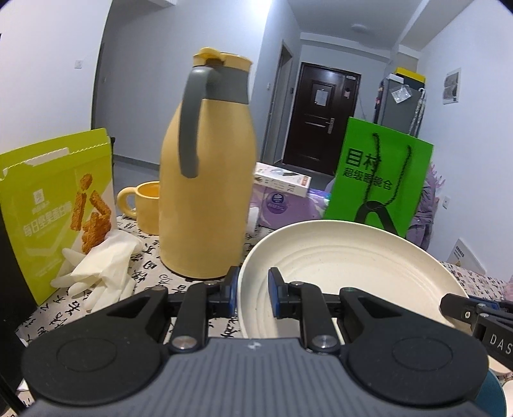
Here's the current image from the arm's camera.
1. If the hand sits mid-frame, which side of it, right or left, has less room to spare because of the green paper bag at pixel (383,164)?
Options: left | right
right
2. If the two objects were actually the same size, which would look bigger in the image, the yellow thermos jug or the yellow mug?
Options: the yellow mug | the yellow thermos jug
the yellow thermos jug
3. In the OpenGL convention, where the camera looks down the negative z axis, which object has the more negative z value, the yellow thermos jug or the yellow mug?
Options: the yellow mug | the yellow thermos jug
the yellow mug
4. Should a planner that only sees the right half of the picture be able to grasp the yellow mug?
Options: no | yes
no
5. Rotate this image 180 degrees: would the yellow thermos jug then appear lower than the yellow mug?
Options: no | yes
yes
